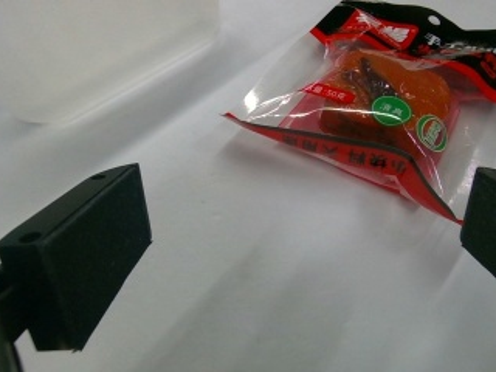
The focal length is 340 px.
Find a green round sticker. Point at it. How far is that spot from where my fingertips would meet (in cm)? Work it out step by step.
Where the fingertips would meet: at (312, 192), depth: about 11.2 cm
Green round sticker: at (392, 112), depth: about 14.4 cm
Forward = object depth - fingertip depth = 14.4 - 11.2 = 3.2 cm
Right of the fingertips: about 3.8 cm
Down from the fingertips: about -3.4 cm
Straight-line distance = sqrt(forward^2 + right^2 + down^2) = sqrt(3.2^2 + 3.8^2 + (-3.4)^2) = 6.0 cm
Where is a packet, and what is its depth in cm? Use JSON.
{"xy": [363, 96], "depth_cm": 15.1}
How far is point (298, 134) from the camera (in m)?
0.147
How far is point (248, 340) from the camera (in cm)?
12.1
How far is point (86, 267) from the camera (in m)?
0.068
